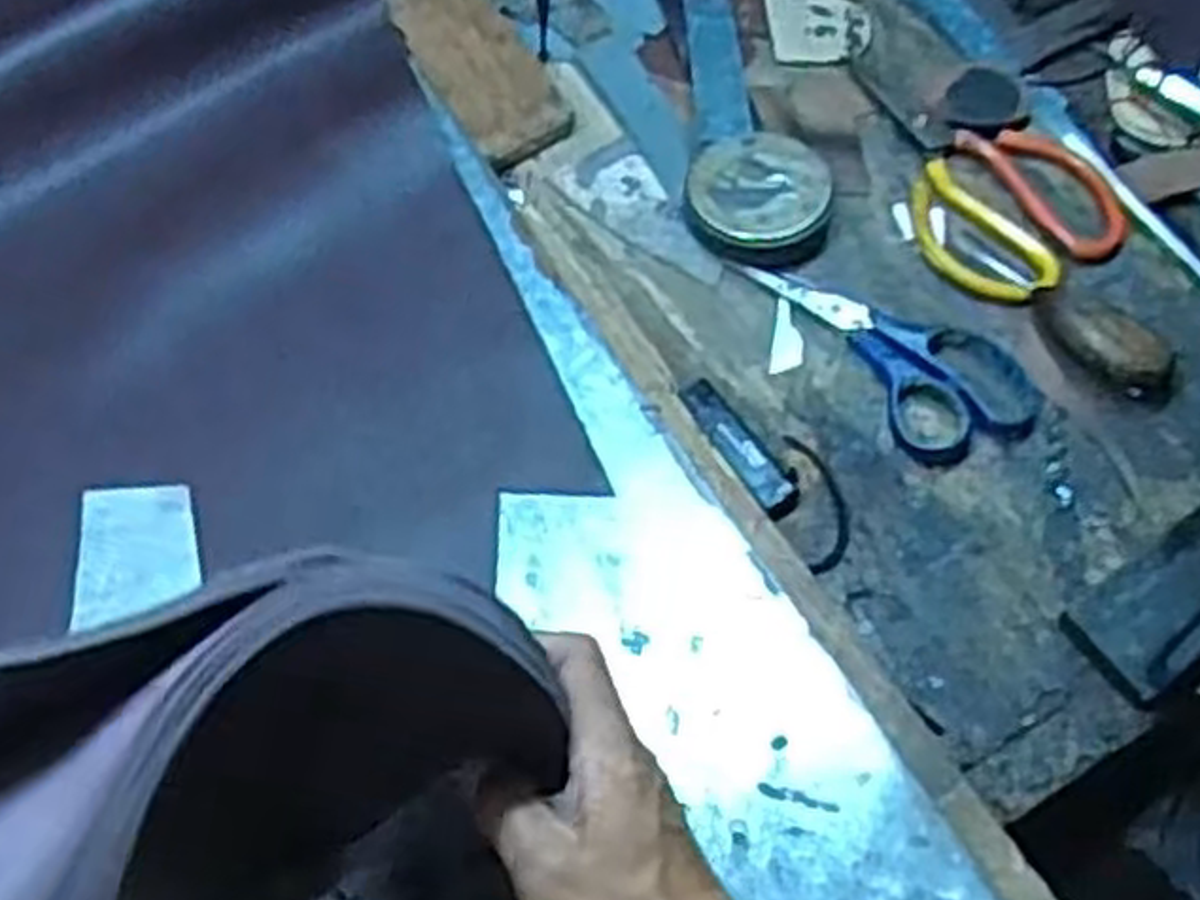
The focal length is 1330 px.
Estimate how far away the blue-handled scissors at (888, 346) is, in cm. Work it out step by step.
Edges: (737, 267), (1032, 429)
Actual size across the line of sight: about 16.9 cm
Size in the image = sqrt((1032 - 737)^2 + (429 - 267)^2) = 337 px
Depth = focal length * actual size / size in the image = 1330 * 16.9 / 337 = 66.7 cm
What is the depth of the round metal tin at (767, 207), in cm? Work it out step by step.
Edges: (683, 198), (833, 198)
Actual size across the line of sight: about 8.0 cm
Size in the image = 833 - 683 = 150 px
Depth = focal length * actual size / size in the image = 1330 * 8.0 / 150 = 70.9 cm
